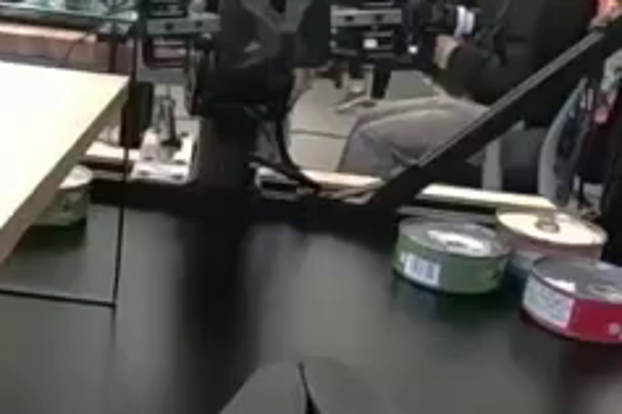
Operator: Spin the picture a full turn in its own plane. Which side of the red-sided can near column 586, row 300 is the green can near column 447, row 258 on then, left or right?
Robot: left
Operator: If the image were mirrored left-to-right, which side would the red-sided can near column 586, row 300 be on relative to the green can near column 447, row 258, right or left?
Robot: left
